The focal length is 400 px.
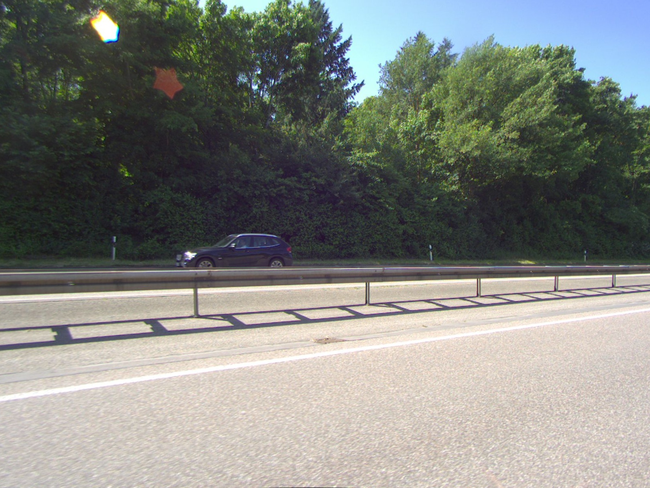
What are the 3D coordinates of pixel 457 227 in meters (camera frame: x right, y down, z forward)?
(11.14, -1.31, 34.21)

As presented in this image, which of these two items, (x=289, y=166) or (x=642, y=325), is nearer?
(x=642, y=325)

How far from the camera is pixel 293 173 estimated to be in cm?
2699

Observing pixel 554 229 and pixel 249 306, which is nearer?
pixel 249 306

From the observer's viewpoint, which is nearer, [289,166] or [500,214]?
[289,166]

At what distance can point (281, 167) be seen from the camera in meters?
27.1

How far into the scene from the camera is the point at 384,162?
95.2 ft

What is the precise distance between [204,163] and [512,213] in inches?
1200

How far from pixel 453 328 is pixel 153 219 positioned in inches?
731

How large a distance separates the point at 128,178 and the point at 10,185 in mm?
5281

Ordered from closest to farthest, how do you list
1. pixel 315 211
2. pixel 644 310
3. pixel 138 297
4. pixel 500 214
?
pixel 138 297, pixel 644 310, pixel 315 211, pixel 500 214

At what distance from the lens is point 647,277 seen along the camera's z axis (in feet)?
63.3

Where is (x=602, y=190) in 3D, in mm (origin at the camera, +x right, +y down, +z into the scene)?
(32610, -5996, 48366)

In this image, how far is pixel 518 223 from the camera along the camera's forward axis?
1545 inches

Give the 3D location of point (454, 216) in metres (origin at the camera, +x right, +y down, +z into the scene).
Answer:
(11.13, -2.24, 34.87)

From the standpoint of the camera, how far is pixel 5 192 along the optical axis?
17933mm

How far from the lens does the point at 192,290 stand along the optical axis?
8.91 metres

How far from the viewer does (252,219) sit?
24.4 m

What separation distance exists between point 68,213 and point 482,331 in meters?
20.1

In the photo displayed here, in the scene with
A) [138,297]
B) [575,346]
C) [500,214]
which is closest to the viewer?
[575,346]

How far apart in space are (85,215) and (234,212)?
25.6 ft

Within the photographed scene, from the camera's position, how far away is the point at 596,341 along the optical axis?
22.2ft

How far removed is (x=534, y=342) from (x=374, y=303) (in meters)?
3.58
